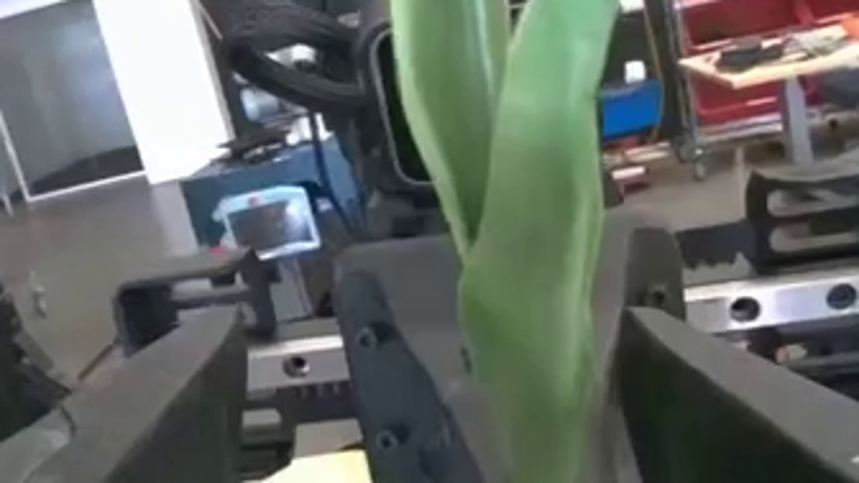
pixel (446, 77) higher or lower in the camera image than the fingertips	Higher.
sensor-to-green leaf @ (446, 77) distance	10.4 cm.
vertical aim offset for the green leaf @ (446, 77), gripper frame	3.3 cm up.
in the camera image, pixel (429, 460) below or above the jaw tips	Below.
